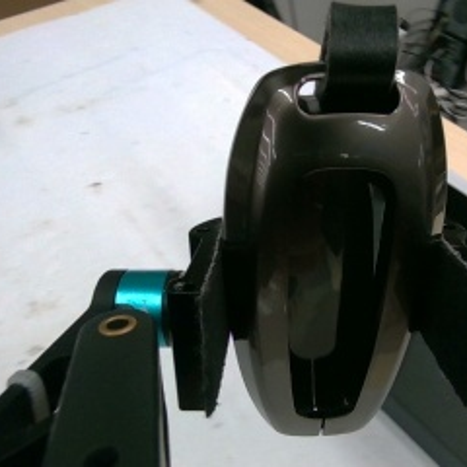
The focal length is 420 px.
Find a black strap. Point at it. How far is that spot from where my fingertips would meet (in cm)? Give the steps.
Where the fingertips would meet: at (311, 257), depth ≈ 11.2 cm
Black strap: at (362, 45), depth ≈ 7.1 cm
Ahead = object depth − fingertip depth = 7.1 − 11.2 = -4.1 cm
Right of the fingertips ≈ 0.5 cm
Down from the fingertips ≈ -3.8 cm
Distance = √(ahead² + right² + down²) = √((-4.1)² + 0.5² + (-3.8)²) = 5.6 cm
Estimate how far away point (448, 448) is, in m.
0.22
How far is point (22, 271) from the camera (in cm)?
30.3
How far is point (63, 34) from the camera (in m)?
0.51
